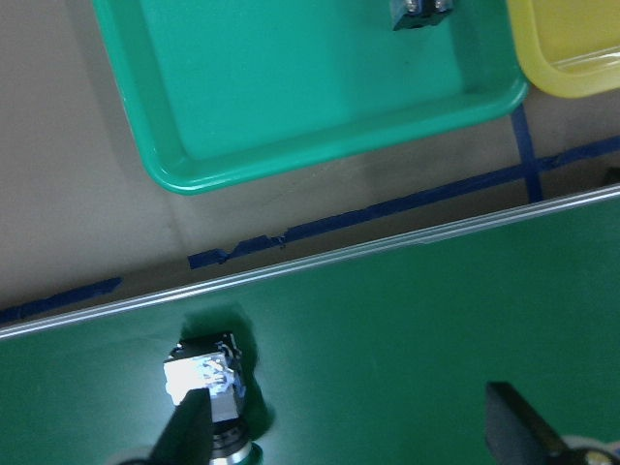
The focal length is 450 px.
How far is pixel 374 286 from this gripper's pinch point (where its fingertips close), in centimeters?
10.3

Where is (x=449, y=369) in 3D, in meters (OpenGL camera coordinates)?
(0.081, -0.081, -0.266)

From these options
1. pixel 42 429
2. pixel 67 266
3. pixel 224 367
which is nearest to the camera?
pixel 224 367

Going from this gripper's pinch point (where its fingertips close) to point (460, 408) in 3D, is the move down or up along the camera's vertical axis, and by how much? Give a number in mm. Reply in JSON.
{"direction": "down", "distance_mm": 48}

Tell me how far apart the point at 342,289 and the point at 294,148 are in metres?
0.097

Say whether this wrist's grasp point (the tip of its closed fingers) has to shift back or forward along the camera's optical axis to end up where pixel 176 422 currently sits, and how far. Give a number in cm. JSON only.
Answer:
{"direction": "back", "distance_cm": 3.9}

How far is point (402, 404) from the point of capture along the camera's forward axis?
270 millimetres

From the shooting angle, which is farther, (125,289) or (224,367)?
(125,289)

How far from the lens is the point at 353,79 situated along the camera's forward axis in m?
0.299

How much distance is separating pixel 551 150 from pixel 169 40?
0.879ft

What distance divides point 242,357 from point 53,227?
17.0 centimetres

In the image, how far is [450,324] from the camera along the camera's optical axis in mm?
261

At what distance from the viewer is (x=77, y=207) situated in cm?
31.5

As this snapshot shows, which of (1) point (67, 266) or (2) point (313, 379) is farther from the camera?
(1) point (67, 266)

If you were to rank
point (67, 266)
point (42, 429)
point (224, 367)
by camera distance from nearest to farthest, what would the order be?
point (224, 367) < point (42, 429) < point (67, 266)

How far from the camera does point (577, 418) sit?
0.885 ft

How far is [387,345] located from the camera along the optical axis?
263 mm

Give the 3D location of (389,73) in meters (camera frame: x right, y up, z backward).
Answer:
(0.051, 0.106, -0.298)

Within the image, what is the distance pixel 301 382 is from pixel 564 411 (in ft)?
0.520

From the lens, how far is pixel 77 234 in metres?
0.319

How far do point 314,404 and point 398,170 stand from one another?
0.534ft

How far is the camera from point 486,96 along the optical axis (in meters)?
0.287

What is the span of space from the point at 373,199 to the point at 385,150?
0.112ft

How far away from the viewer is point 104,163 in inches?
12.19

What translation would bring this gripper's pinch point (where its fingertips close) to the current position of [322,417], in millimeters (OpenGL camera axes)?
(-6, -53, -111)

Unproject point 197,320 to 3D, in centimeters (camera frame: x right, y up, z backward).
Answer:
(-6.6, -5.1, -26.0)

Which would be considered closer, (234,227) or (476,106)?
(476,106)
